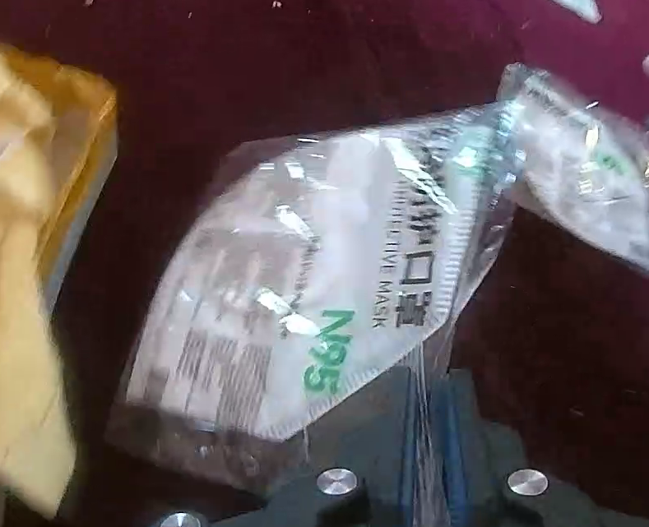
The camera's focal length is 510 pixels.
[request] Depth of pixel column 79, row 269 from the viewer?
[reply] 0.171m
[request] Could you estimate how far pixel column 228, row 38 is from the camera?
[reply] 0.243m
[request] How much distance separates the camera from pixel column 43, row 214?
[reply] 0.135m
